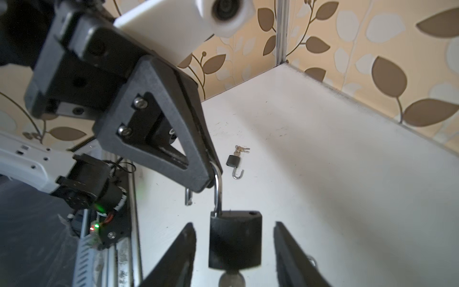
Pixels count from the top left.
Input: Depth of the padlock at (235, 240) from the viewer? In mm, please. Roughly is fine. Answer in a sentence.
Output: Along the camera's viewing axis, the padlock at (235, 240) is 83 mm out.
